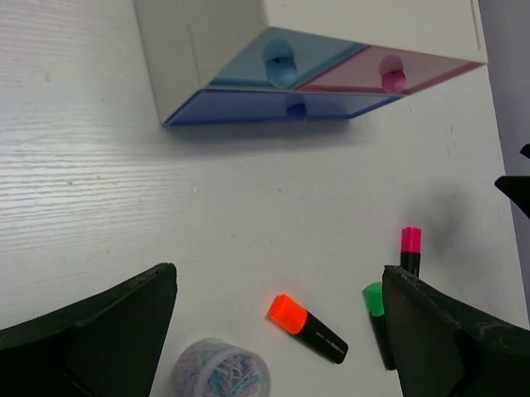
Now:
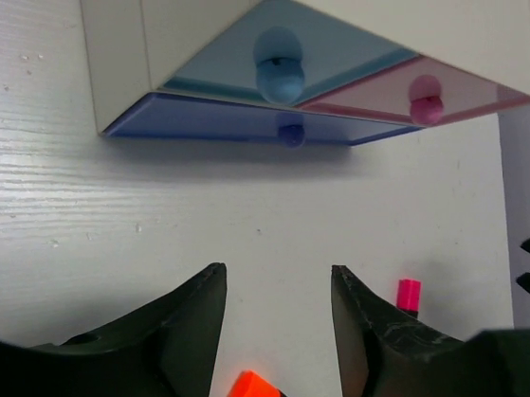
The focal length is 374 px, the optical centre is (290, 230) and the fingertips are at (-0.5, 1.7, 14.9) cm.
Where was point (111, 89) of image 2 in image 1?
[169, 90]
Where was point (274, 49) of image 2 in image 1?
[275, 52]
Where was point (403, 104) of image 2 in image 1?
[376, 79]
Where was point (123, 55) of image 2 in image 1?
[178, 67]
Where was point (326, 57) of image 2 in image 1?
[310, 53]
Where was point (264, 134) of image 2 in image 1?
[277, 114]
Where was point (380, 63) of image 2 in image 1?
[348, 51]
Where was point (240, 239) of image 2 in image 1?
[265, 197]
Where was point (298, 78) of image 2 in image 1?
[292, 69]
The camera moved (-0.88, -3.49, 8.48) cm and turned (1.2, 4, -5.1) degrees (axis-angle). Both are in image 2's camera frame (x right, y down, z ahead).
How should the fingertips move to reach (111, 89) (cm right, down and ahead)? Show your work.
In image 1: (169, 90)
Lens distortion: small
Corrected for the turn = (169, 90) rotated by (-1.2, -4, 5.1) degrees = (154, 84)
Disparity in x = 154 - 111 = 43 px
Pixels from centre = 154 - 290 = -136 px
Depth = (focal length × move right - pixels from centre × move ahead) / disparity = (374 × (-0.88) - (-136) × 8.48) / 43 = (-329.12 - (-1153.28)) / 43 = 824.16 / 43 = 19.2 cm
Right of the camera ≈ -9.3 cm
Down from the camera ≈ -7.3 cm
Offset = (right, down, depth) - fingertips = (-9.3, -7.3, 19.2) - (-0.5, 1.7, 14.9) = (-8.8, -9.0, 4.3) cm
Between the fingers? no
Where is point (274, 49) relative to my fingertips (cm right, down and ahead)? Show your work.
In image 1: (275, 52)
Lens distortion: small, but the point shifts too little to triangulate reliably
Estimated depth ≈ 12.6 cm
Right of the camera = (x - centre x) × depth / focal length = (274 - 290) × 12.6 / 374 = -0.5 cm
Down from the camera = (y - centre y) × depth / focal length = (49 - 230) × 12.6 / 374 = -6.1 cm
Offset = (right, down, depth) - fingertips = (-0.5, -6.1, 12.6) - (-0.5, 1.7, 14.9) = (0.0, -7.8, -2.3) cm
Between the fingers? no
